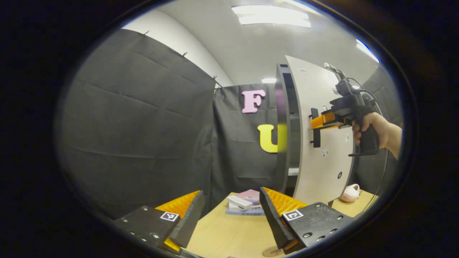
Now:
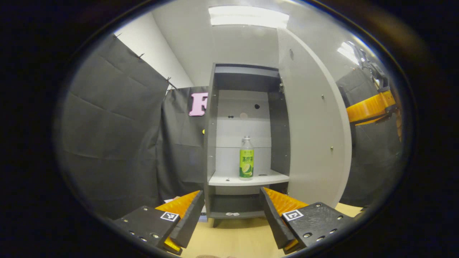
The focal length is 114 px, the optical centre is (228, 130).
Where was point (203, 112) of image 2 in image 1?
[256, 109]
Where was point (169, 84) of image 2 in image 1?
[216, 83]
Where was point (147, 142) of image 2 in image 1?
[202, 139]
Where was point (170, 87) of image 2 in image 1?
[217, 86]
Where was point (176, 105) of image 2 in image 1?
[228, 103]
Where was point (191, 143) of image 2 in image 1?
[247, 140]
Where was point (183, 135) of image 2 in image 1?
[239, 132]
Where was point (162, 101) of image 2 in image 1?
[212, 99]
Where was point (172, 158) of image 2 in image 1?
[228, 154]
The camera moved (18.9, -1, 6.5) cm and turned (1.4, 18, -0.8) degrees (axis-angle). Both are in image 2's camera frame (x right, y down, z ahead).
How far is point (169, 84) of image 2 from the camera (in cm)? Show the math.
Match in image 1: (216, 83)
Lens distortion: too large to triangulate
Estimated depth ≈ 125.7 cm
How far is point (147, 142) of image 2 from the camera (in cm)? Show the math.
Match in image 1: (202, 139)
Lens distortion: too large to triangulate
Estimated depth ≈ 86.0 cm
